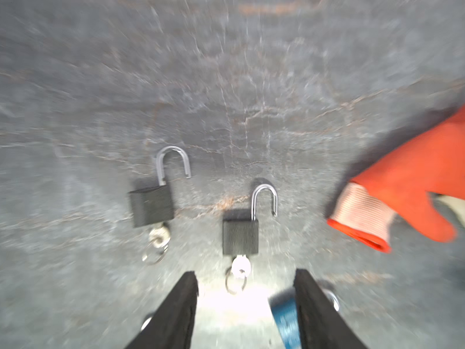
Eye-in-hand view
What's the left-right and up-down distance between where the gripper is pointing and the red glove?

right: 0.184 meters; up: 0.018 meters

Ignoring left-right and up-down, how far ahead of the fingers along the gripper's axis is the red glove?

0.094 meters

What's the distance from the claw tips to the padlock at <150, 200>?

0.104 meters

